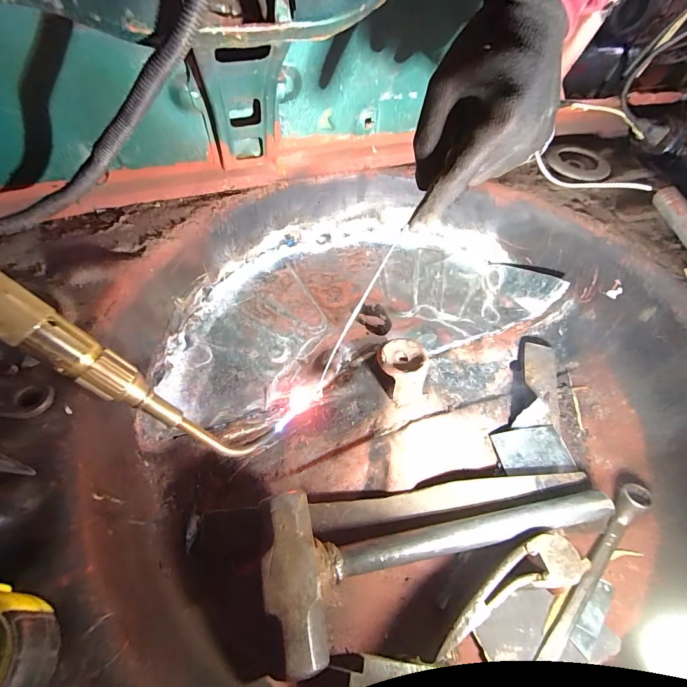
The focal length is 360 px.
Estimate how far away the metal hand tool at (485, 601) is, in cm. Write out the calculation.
Opposite edges: (435, 656), (588, 567)
True span across the view ~ 14.8 cm
Span in the image = sqrt((588 - 435)**2 + (656 - 567)**2) = 177 px
Depth = focal length * true span / span in the image = 360 * 14.8 / 177 = 30.1 cm
